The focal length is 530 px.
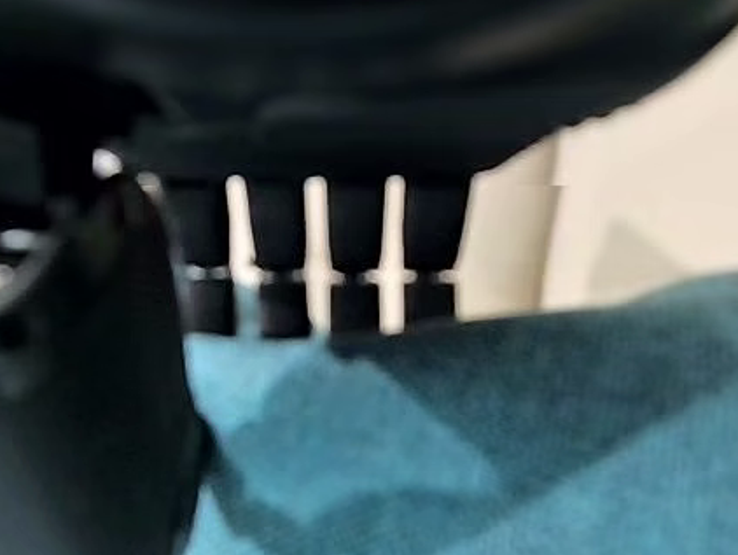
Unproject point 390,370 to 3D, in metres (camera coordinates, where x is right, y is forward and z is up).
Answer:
(0.005, 0.123, -0.022)

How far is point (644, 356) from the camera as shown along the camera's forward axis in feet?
0.37

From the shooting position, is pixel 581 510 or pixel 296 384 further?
pixel 296 384

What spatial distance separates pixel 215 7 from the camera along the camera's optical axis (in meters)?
0.05

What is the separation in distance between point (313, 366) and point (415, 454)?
0.102 ft

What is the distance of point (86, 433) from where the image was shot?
0.07m

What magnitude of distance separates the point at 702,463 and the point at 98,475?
104 mm

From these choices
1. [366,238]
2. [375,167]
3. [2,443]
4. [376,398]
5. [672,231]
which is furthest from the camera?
[672,231]

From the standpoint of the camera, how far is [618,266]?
0.41 meters

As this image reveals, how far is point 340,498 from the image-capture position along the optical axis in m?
0.12

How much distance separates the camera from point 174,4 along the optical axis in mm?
48

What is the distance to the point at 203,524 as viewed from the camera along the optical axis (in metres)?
0.11

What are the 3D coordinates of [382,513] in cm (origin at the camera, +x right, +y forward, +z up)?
(0.3, 11.4, -5.1)

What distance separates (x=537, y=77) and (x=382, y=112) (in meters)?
0.02

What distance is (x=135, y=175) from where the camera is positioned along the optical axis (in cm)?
7.7

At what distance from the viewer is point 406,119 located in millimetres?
70

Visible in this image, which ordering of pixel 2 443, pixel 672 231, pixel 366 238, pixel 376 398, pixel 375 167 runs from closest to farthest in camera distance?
1. pixel 2 443
2. pixel 375 167
3. pixel 376 398
4. pixel 366 238
5. pixel 672 231

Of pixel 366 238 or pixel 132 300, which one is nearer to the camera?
pixel 132 300

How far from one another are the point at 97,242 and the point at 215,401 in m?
0.07

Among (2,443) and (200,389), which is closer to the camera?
(2,443)

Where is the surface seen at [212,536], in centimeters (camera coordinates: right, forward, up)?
(-3.4, 11.1, -5.6)

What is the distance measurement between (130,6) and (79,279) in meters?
0.03

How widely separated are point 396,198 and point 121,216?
9.1cm
